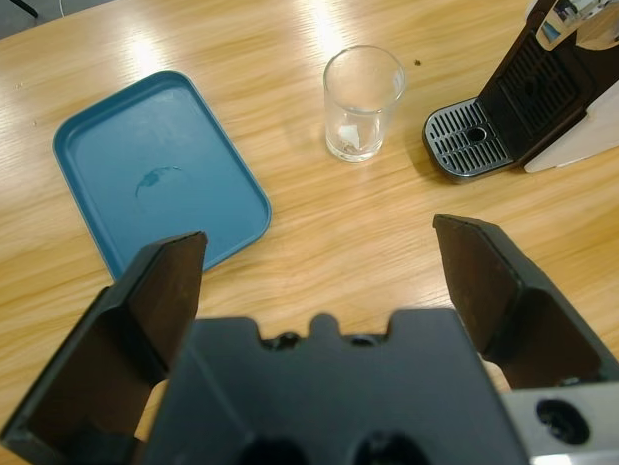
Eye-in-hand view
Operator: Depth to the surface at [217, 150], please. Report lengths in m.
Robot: 0.342 m, roughly.
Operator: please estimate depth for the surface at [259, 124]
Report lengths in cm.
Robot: That's 35.4 cm.
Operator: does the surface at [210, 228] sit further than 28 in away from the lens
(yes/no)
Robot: no
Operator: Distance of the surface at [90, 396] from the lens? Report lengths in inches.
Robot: 2.5 in or so.
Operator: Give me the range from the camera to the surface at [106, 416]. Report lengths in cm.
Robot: It's roughly 6.7 cm from the lens.
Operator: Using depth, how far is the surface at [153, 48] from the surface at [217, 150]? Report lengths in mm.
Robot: The distance is about 172 mm.
